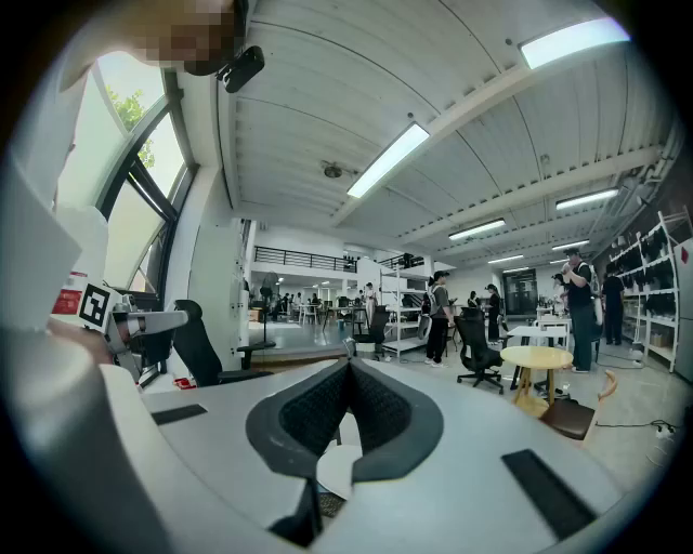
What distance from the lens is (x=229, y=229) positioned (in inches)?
56.27

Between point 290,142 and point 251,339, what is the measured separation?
3.68 meters

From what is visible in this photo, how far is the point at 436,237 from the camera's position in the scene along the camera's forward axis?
3.89m

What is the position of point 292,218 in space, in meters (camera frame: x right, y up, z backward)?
(-1.107, 1.188, -2.982)

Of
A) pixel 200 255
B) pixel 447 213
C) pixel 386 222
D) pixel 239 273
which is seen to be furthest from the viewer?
pixel 386 222

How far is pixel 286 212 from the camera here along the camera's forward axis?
2932 millimetres

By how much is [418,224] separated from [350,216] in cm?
155.1

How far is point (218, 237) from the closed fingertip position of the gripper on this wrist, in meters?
1.89

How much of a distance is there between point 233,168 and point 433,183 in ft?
9.29

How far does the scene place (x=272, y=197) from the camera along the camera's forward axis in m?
2.57

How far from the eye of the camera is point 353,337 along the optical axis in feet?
10.90

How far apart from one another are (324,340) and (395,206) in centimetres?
329.7

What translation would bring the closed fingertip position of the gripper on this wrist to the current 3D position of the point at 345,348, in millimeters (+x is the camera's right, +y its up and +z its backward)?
(-70, -1373, -3063)

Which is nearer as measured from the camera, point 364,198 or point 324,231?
point 364,198

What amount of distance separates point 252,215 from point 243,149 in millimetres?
1350

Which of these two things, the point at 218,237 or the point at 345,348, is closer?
the point at 218,237

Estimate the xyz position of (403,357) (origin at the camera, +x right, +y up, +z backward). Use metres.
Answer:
(1.111, -1.637, -3.117)

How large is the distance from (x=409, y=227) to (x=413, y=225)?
0.354 feet

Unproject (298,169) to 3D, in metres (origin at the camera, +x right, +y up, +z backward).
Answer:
(-0.716, 1.528, -1.973)

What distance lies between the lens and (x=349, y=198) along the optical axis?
263.1cm

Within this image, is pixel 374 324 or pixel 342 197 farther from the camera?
pixel 374 324

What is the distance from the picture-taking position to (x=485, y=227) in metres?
2.50

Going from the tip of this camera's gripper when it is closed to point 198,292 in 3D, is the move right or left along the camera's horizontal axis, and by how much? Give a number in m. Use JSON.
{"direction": "left", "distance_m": 1.419}

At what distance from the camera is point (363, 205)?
2855 millimetres

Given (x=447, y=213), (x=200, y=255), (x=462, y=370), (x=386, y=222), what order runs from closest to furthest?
1. (x=200, y=255)
2. (x=462, y=370)
3. (x=447, y=213)
4. (x=386, y=222)

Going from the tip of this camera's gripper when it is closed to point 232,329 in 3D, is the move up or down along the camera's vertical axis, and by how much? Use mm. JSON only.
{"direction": "down", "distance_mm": 479}

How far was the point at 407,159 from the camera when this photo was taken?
152.4 cm
